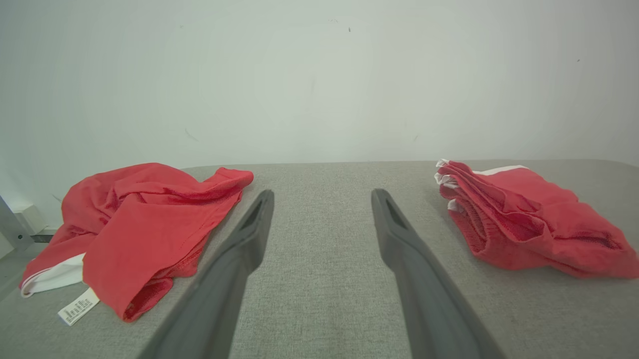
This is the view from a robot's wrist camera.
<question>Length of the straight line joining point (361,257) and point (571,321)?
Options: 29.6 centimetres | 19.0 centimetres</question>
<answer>19.0 centimetres</answer>
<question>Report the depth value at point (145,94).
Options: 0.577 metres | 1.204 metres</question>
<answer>0.577 metres</answer>
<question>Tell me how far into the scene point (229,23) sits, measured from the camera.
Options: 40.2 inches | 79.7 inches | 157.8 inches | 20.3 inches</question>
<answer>20.3 inches</answer>
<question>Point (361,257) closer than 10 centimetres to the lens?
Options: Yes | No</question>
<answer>No</answer>
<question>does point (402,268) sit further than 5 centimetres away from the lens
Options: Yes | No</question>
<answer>Yes</answer>
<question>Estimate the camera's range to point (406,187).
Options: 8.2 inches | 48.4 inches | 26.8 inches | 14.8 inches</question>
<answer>14.8 inches</answer>
